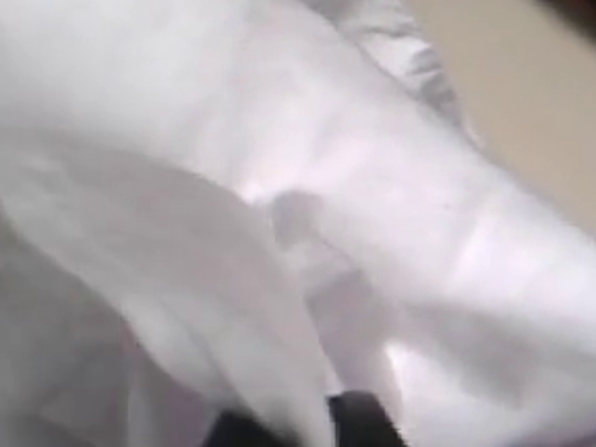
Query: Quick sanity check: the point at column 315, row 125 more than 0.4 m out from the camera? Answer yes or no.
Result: No.
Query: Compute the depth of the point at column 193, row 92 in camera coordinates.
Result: About 0.231 m.
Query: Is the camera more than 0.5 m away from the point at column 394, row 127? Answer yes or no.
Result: No.
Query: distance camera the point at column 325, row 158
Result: Approximately 0.240 m.
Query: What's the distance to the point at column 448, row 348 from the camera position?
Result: Its depth is about 0.226 m.
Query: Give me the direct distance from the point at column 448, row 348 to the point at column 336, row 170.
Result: Around 0.049 m.
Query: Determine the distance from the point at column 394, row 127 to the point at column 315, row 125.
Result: About 0.020 m, straight-line.
